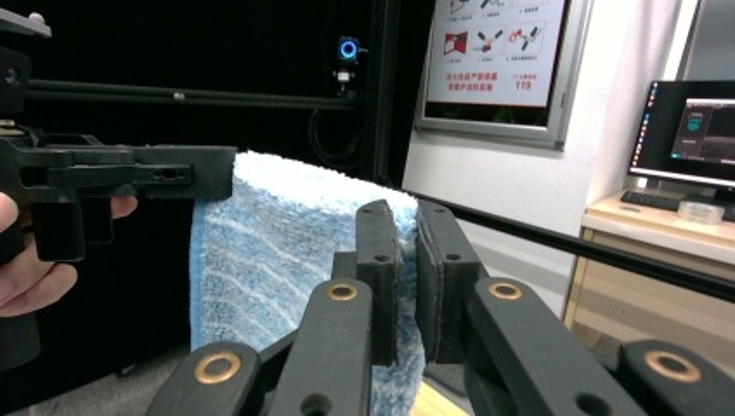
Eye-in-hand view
Q: I need the depth offset of the point at [687, 141] relative to the point at [271, 200], please. Measure in cm. Tell me briefly.
A: Looks like 115.5 centimeters.
Q: I need the depth offset of the point at [137, 25] relative to the point at [231, 217], please. Measure in cm. Tell me briefly.
A: Looks like 77.0 centimeters.
Q: I need the depth offset of the point at [671, 259] relative to the point at [71, 193], please. Measure in cm. Tell me briefly.
A: Looks like 91.7 centimeters.
